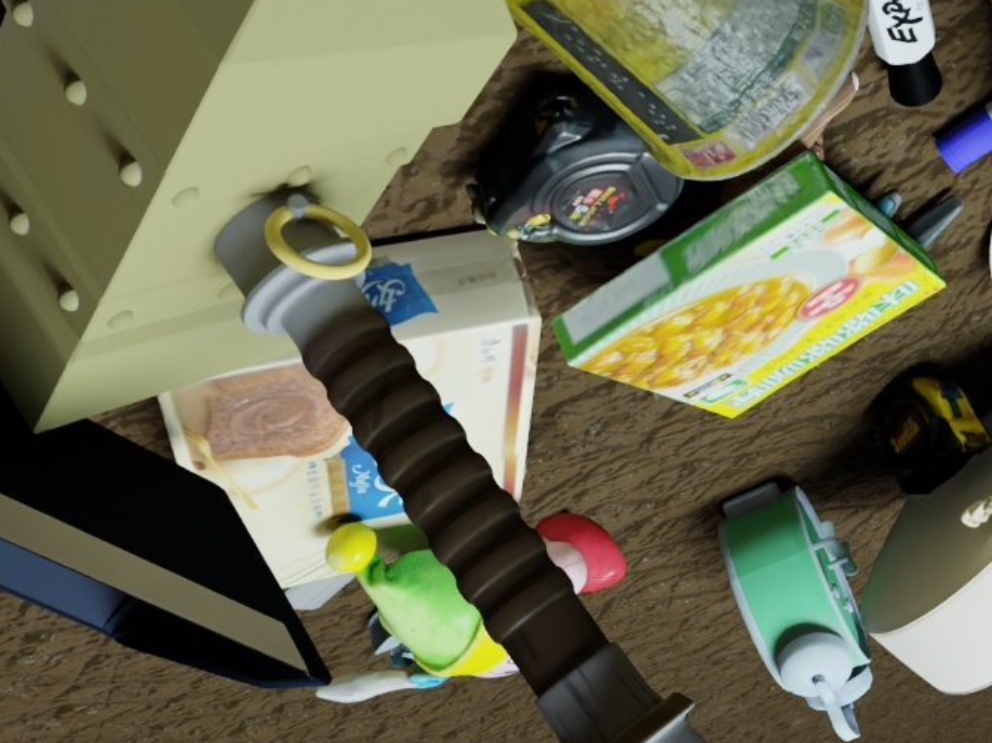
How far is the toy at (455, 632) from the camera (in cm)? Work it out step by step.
Opposite edges: (332, 566), (622, 553)
Physical size: about 14.3 cm
Size in pixels = sqrt((622 - 332)^2 + (566 - 553)^2) = 290 px
Focal length: about 1360 px
Distance from the camera = focal length * physical size / size in pixels = 1360 * 14.3 / 290 = 67.1 cm
